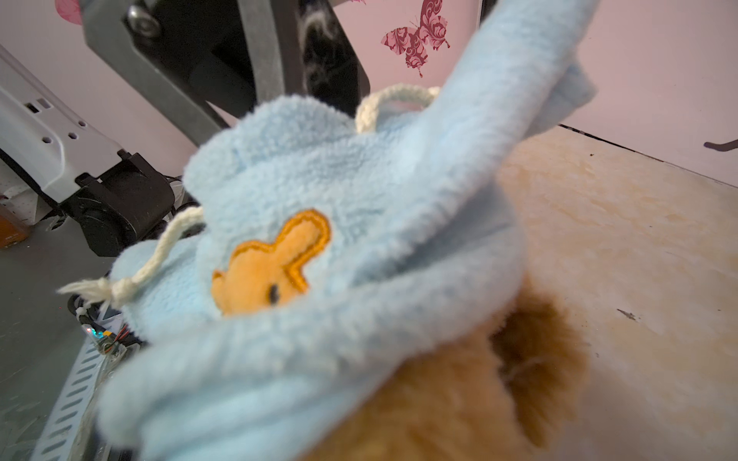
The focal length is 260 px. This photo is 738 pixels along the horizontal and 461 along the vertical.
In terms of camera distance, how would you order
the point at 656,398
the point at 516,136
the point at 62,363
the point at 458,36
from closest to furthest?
the point at 516,136, the point at 656,398, the point at 62,363, the point at 458,36

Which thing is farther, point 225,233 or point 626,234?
point 626,234

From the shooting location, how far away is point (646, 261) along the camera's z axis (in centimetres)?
28.7

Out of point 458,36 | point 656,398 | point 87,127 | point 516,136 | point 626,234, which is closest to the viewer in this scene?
point 516,136

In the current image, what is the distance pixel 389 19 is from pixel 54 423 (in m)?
0.779

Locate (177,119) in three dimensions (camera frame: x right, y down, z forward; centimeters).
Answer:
(-5.4, -2.8, 7.7)

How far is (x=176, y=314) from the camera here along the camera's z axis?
0.078 metres

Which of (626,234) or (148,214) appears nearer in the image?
(148,214)

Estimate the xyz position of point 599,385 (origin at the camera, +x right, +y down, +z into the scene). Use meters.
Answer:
(0.197, 0.127, 0.211)

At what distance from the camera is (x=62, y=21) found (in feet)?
1.383

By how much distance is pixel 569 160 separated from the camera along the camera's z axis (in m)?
0.447

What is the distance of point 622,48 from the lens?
45.0 cm

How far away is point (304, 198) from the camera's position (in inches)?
1.98

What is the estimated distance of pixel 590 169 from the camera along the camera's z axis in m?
0.419

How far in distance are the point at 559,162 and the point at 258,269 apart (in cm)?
54.6

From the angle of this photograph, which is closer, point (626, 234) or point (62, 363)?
point (62, 363)

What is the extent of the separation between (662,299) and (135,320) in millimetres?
413

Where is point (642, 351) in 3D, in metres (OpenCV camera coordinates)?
(0.246, 0.108, 0.224)

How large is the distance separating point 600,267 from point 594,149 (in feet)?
0.920

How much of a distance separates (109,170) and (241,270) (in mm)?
315

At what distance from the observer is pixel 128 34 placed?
7.4cm

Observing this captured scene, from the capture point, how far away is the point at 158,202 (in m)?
0.302
